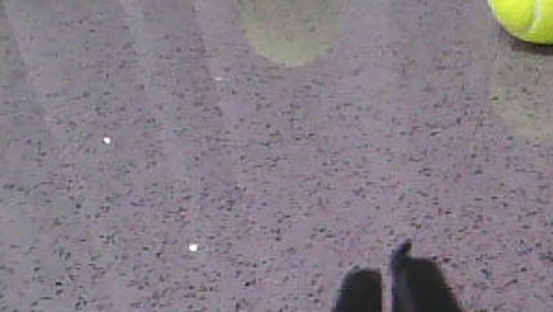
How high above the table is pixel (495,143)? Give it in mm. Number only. 0
